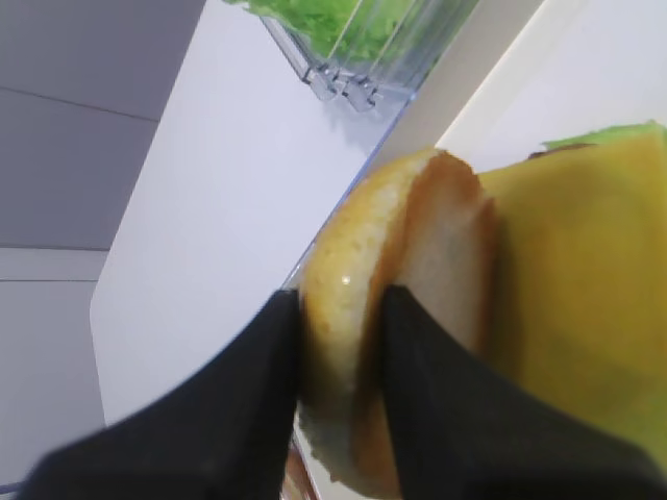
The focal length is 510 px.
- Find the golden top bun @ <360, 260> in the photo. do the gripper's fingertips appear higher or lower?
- Lower
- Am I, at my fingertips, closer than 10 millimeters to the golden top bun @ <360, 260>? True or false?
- False
